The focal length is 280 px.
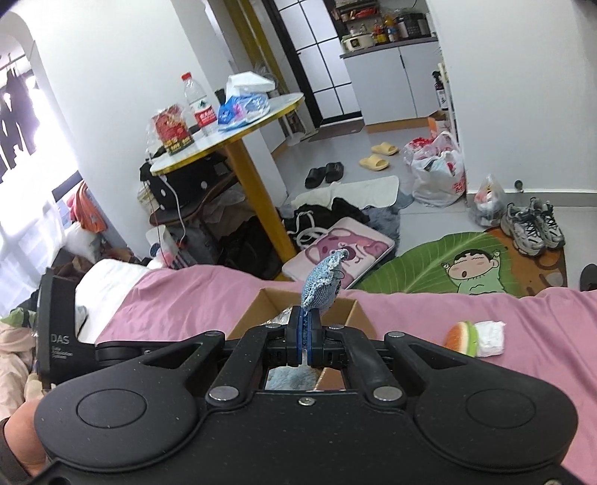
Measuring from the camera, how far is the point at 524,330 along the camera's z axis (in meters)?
0.26

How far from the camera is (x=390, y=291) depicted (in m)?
0.94

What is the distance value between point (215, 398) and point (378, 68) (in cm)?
233.6

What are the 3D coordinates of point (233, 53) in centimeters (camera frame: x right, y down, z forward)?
(-74.8, -195.7, 224.3)

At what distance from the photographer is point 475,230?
0.99m

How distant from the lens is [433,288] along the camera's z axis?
34.68 inches

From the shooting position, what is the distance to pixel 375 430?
0.04 m

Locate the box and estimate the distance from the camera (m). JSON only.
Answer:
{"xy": [358, 313], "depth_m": 0.290}

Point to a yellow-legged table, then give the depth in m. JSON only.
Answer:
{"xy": [258, 208], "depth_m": 0.997}

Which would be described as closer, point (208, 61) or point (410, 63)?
point (208, 61)

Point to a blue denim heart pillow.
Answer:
[323,285]

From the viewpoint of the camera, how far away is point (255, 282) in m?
0.53

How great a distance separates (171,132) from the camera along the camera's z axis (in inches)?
28.09

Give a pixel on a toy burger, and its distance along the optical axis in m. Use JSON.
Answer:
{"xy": [462, 337], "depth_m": 0.260}

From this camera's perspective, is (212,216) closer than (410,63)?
Yes

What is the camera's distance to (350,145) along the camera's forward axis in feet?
7.09

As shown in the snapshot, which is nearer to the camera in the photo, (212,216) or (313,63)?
(212,216)

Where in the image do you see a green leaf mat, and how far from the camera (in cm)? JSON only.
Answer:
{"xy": [448, 260], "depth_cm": 94.2}

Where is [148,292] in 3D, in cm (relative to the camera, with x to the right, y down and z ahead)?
(-41.3, 11.7, 63.5)

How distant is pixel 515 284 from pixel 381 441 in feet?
3.22

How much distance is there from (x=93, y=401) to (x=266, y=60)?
3.10 m

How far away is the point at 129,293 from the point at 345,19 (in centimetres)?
262.6
